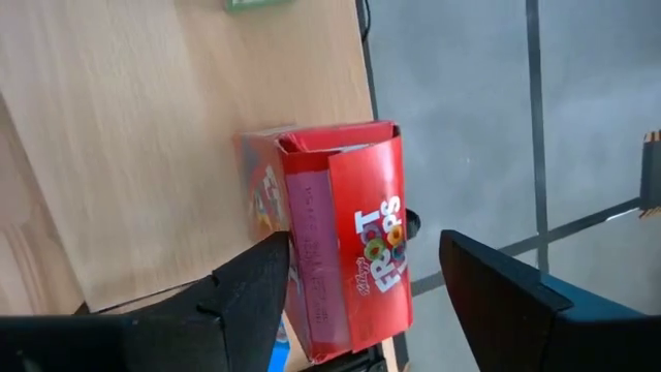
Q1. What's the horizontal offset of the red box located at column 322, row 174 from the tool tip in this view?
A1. Left: 14 mm

